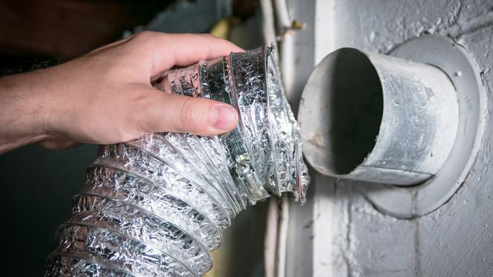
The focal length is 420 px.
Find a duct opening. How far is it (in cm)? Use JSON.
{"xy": [351, 109], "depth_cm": 35.9}
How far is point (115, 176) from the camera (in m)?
0.278
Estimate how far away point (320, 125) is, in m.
0.350
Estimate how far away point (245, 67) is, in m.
0.279
